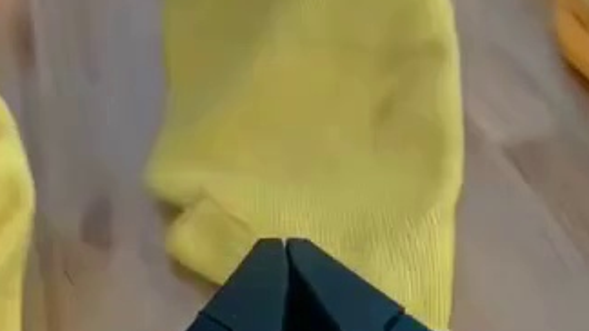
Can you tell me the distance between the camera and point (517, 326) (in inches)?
9.50

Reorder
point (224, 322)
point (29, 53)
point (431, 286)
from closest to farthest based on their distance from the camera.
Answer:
1. point (224, 322)
2. point (431, 286)
3. point (29, 53)

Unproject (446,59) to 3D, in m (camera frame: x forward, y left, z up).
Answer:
(0.244, -0.060, 0.043)

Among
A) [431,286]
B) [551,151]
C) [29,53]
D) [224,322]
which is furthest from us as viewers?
[29,53]

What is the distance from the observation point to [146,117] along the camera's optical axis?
326 millimetres

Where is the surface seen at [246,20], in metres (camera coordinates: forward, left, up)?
(0.253, 0.021, 0.062)

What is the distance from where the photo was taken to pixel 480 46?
0.349 meters

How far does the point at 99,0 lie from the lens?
1.321 ft

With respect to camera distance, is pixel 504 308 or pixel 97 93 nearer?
pixel 504 308

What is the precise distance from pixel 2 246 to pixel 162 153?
85mm

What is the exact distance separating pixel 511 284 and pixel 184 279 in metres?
0.139

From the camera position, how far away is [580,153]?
296 millimetres

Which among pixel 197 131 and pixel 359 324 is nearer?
pixel 359 324

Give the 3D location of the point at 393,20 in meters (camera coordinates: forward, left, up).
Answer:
(0.242, -0.039, 0.058)

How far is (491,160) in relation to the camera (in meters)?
0.296

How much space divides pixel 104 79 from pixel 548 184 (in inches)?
9.81

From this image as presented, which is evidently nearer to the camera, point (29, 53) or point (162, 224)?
point (162, 224)

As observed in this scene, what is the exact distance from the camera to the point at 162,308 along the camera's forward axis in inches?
9.86

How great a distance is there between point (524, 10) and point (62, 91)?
28.3cm

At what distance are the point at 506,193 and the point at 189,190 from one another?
5.75 inches

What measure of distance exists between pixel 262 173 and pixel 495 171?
11.3cm

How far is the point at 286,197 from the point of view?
0.840 ft

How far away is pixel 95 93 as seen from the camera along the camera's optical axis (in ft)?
1.120
